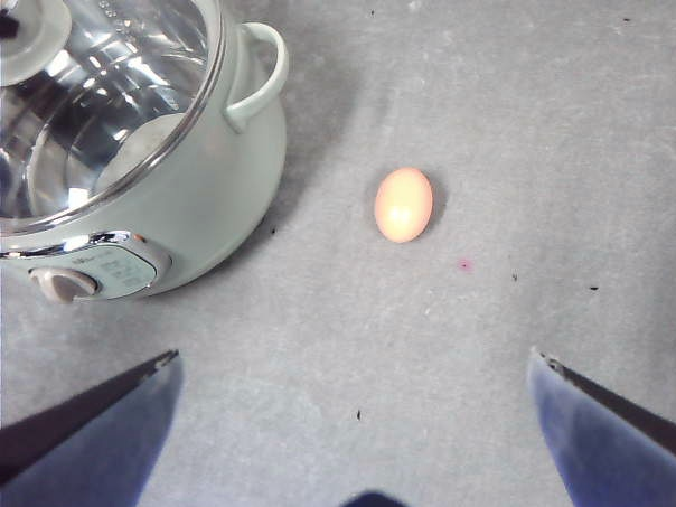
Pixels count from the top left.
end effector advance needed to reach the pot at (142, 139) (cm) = 34.6
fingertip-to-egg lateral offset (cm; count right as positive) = +2.8
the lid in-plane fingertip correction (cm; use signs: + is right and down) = -21.1, -6.6
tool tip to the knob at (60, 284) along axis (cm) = 18.5
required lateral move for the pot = left
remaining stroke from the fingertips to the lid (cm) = 32.8
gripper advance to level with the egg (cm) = 24.2
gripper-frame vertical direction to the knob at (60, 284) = down
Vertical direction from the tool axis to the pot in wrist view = up
